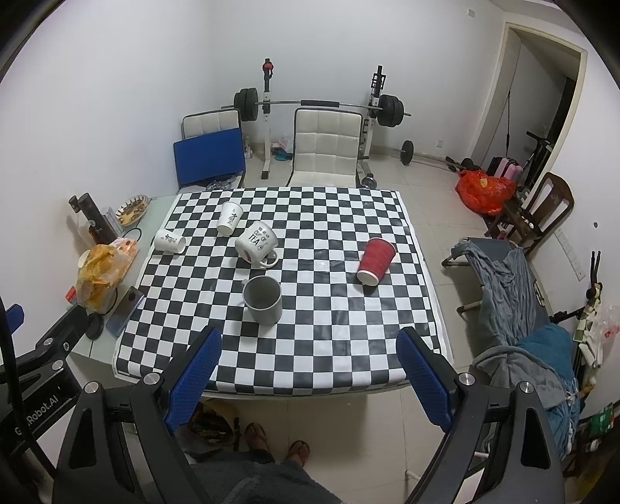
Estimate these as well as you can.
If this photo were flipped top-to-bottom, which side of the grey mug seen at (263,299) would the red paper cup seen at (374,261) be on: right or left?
right
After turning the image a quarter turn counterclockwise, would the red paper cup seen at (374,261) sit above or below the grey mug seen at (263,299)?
above
